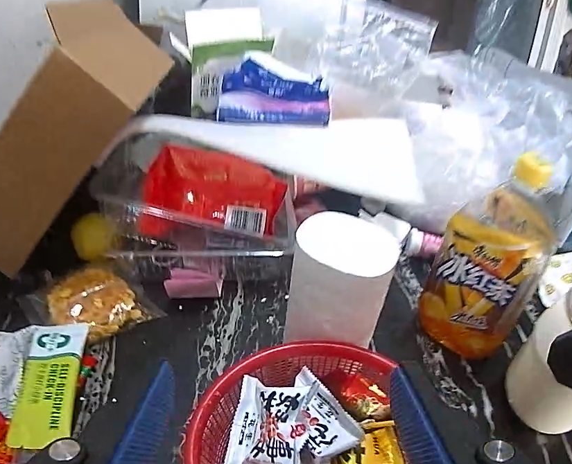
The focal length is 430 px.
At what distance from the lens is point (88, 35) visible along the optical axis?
321mm

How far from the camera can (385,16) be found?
21.26 inches

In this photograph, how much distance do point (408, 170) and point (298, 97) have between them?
17.8 cm

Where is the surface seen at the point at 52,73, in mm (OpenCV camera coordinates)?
(-178, -125, 276)

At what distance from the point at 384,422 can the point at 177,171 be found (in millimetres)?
307

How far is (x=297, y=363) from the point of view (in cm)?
31.3

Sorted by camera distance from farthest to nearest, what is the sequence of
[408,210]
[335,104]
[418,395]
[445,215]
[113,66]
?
[335,104] → [408,210] → [445,215] → [113,66] → [418,395]

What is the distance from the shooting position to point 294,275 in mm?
319

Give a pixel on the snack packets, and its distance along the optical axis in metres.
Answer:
(280, 433), 0.250 metres

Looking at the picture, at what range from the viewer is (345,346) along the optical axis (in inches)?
12.37

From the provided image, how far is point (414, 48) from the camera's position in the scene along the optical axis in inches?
22.36

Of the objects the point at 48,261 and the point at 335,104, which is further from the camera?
the point at 335,104

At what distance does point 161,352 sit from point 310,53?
1.462 feet

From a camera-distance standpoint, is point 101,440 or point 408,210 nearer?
point 101,440

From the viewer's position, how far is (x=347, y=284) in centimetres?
28.5

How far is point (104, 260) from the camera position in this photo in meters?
0.412

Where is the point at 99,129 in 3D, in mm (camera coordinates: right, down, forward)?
(-148, -83, 310)

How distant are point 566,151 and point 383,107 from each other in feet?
1.005

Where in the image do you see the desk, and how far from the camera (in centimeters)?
(224, 322), 39.8 centimeters
